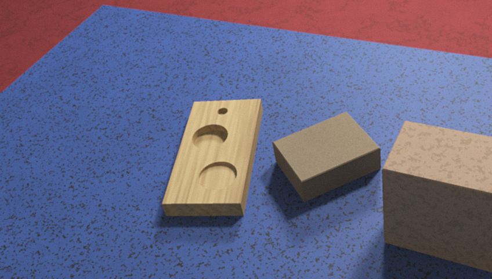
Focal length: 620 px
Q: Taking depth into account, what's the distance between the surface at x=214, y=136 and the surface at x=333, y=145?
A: 4.8 in.
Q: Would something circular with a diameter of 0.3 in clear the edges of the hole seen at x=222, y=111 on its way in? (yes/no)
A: Yes.
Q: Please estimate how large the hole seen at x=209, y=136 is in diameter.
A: 1.4 in.
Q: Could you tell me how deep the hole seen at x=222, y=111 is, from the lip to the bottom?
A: 0.2 in.
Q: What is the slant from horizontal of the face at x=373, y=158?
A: 90 deg.
